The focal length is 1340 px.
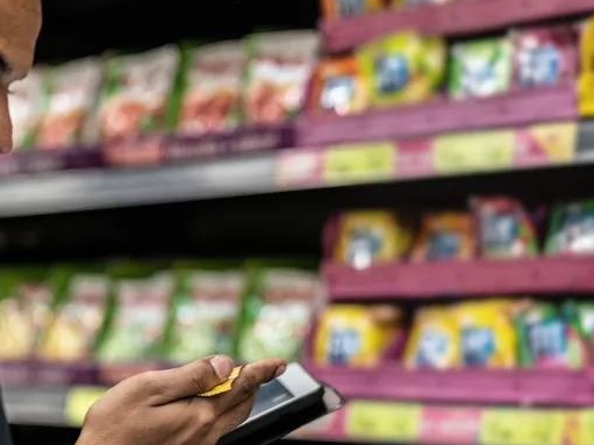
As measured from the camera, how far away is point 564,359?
2063mm

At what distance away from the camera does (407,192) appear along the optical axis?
8.66 feet

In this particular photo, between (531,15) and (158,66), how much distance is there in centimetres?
90

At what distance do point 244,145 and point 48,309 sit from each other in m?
0.75

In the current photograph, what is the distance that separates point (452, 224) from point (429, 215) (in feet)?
0.20

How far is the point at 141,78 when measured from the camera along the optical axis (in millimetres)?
2745

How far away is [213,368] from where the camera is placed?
1.08 meters

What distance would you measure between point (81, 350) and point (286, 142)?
0.73 metres

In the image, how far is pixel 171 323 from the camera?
265 centimetres

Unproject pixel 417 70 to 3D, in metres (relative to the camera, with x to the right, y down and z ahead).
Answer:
(0.20, -0.25, 2.23)

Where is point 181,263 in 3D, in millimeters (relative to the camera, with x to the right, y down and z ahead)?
(-244, 86, 2834)

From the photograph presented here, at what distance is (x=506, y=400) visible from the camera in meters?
2.06

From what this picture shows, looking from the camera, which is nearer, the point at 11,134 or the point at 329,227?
the point at 11,134

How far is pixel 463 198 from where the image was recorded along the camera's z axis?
254cm

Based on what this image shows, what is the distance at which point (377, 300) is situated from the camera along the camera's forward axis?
237 centimetres

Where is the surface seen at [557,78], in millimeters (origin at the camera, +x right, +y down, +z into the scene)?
(399, -222, 2095)

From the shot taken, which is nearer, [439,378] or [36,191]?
[439,378]

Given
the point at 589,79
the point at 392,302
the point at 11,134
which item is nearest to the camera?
the point at 11,134

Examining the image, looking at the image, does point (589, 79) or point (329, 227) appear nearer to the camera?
point (589, 79)

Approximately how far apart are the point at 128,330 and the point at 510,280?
90cm

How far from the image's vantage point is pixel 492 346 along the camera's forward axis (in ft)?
7.01

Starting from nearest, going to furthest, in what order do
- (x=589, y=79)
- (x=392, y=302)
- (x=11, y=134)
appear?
1. (x=11, y=134)
2. (x=589, y=79)
3. (x=392, y=302)

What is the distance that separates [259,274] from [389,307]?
384 mm
